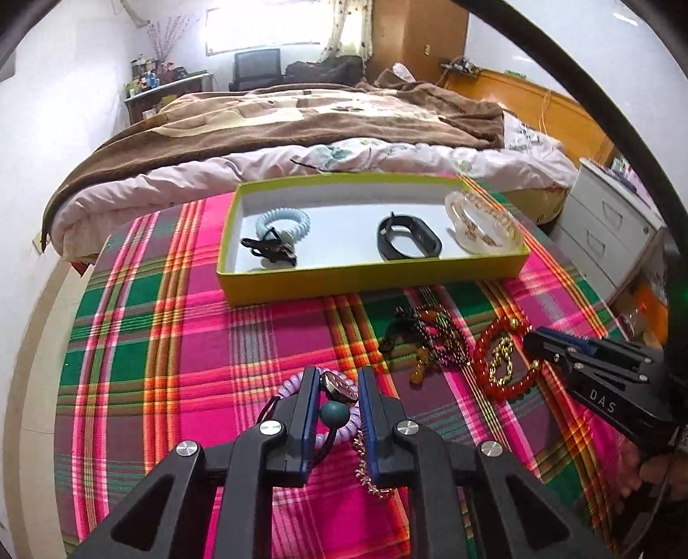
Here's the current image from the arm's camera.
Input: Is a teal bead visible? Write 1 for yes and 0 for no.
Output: 1
